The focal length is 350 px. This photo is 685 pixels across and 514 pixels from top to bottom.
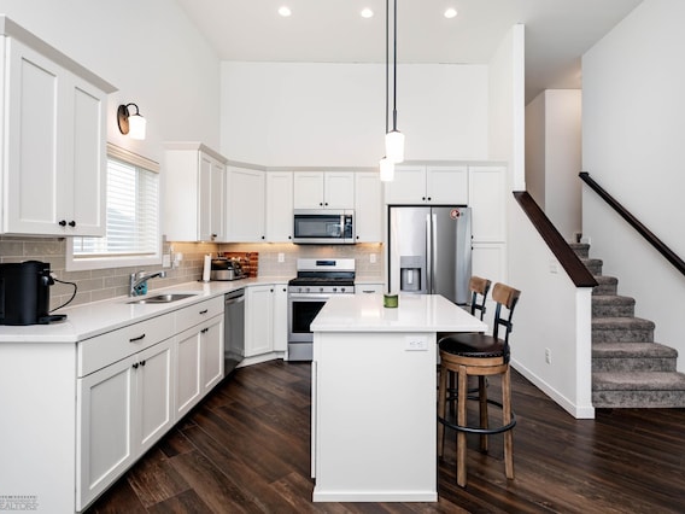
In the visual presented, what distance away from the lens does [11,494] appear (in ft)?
5.37

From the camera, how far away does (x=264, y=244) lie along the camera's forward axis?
15.4 ft

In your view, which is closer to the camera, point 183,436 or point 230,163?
point 183,436

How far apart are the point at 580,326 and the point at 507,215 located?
5.66 feet

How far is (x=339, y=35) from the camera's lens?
4.08m

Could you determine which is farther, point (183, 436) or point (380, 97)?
point (380, 97)

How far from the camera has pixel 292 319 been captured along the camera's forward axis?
401 cm

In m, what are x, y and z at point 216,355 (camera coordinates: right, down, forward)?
(-1.12, 0.88, 3.16)

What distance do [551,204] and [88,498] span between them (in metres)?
6.16

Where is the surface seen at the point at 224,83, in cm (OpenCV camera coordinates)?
(-157, -232, 473)

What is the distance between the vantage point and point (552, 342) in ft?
9.86

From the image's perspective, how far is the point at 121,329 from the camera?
74.8 inches

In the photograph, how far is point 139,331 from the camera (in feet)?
6.72

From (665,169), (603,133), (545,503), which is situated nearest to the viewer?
(545,503)

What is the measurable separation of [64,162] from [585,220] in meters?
5.22

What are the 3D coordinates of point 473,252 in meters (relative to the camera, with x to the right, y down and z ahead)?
(1.54, -0.05, 4.04)

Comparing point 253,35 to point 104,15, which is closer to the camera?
point 104,15

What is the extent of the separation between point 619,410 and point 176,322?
138 inches

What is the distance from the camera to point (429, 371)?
5.90ft

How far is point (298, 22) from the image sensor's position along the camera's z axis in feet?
12.6

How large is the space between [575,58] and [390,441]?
17.2 feet

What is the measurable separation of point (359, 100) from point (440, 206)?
1914 mm

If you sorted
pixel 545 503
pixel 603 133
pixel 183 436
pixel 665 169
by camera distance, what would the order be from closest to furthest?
pixel 545 503, pixel 183 436, pixel 665 169, pixel 603 133
